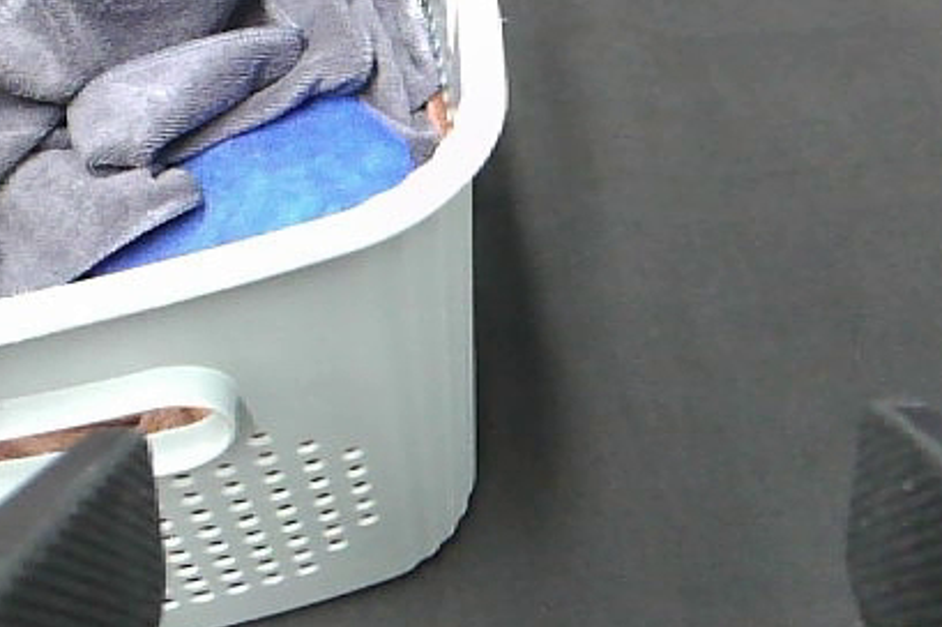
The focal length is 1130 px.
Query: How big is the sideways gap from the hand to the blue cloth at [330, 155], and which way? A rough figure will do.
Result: 2 in left
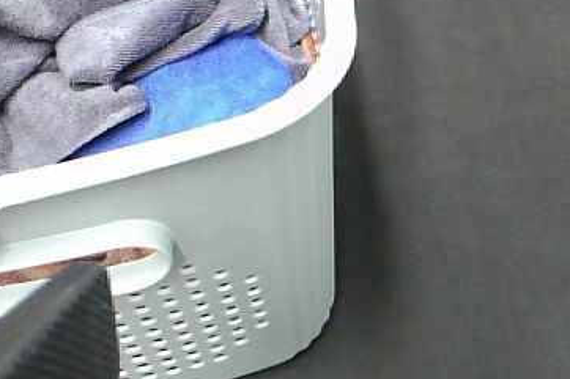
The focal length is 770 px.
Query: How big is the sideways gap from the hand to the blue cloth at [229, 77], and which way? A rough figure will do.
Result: 2 in left
